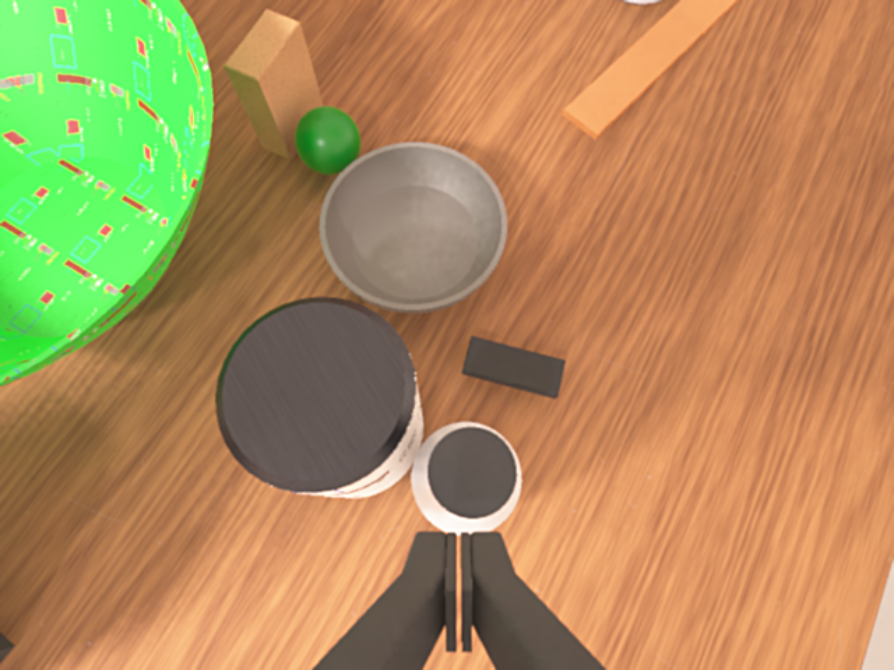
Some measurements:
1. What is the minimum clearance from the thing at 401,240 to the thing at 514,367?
About 21 mm.
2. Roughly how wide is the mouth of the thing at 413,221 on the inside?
About 100 mm.
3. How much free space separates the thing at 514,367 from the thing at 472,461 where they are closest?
About 38 mm.
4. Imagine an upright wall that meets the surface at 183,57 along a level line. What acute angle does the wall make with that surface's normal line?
About 62 degrees.
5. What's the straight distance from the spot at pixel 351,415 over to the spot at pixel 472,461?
About 47 mm.
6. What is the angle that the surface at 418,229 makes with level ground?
About 0 degrees.
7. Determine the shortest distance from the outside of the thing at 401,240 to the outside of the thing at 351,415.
About 26 mm.
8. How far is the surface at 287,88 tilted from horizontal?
About 90 degrees.
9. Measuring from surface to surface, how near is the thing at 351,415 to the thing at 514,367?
About 29 mm.
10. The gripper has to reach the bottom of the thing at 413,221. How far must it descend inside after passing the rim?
About 23 mm.
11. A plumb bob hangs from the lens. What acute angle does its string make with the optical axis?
About 17 degrees.
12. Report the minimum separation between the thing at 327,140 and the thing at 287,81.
About 4 mm.
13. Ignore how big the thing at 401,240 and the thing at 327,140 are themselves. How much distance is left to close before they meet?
About 9 mm.
